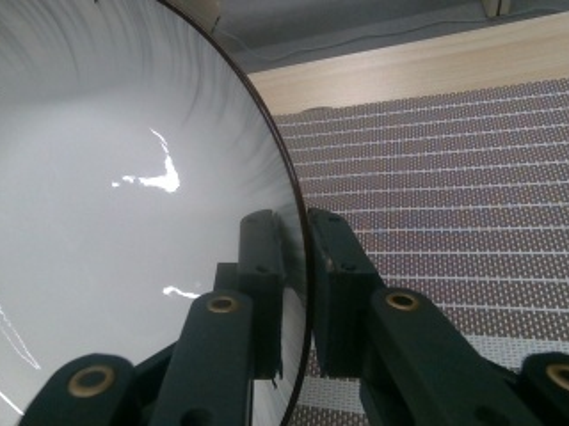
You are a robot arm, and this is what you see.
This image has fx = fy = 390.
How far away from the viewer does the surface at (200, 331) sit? 2.4 in
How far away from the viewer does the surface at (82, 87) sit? 4.9 in
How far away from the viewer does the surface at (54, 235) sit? 5.8 in
